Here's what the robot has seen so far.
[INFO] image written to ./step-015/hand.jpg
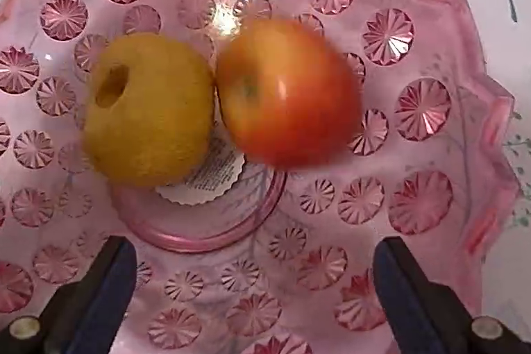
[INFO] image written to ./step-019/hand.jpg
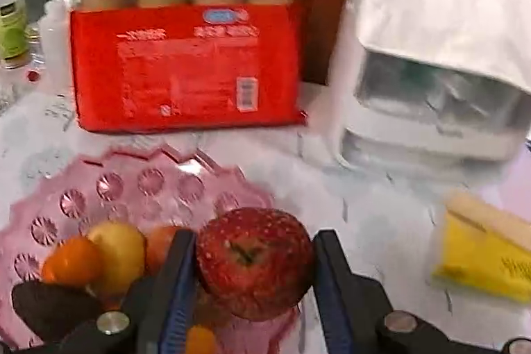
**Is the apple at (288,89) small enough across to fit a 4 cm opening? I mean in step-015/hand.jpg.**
No

